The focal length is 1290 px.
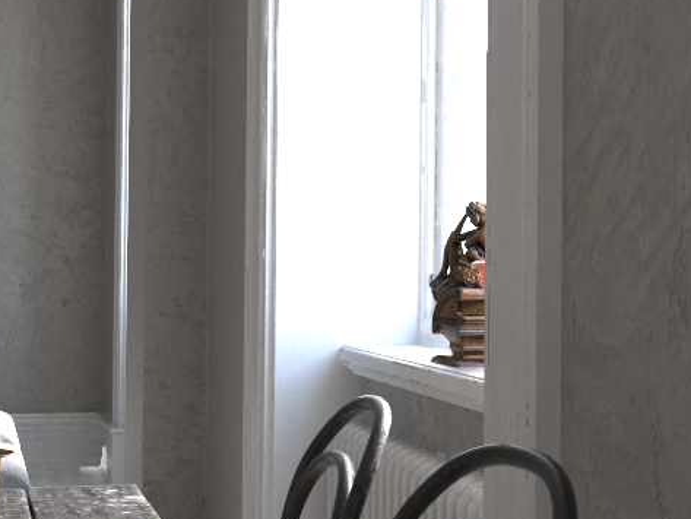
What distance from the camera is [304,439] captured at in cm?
314

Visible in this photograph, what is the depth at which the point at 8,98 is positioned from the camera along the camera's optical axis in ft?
22.2

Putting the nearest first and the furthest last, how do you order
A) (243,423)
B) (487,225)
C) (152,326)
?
(487,225) → (243,423) → (152,326)

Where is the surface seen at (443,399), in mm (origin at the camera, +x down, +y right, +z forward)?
(277, 193, 2570)

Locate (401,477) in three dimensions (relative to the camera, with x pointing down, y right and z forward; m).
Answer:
(0.43, 0.11, 2.58)

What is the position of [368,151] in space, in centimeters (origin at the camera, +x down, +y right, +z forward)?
(-27, 6, 319)

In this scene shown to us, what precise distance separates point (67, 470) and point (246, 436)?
3.73 m

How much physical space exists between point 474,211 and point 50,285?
4.64 m

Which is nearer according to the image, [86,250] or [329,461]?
[329,461]

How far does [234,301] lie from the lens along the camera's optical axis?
361cm

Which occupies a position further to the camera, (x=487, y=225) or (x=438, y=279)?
(x=438, y=279)

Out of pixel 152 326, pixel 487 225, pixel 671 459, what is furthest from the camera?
pixel 152 326

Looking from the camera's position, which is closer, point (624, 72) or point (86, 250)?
point (624, 72)

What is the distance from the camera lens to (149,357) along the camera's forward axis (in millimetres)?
3944

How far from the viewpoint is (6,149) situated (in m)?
6.77

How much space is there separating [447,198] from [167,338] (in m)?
1.20

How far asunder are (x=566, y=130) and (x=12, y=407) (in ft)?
18.5

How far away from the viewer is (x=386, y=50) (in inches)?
126

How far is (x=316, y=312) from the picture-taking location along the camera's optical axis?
315cm

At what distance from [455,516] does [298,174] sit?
111cm

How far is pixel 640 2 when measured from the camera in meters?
1.44

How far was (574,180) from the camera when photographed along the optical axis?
1.60 m

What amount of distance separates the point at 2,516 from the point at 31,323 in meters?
5.03
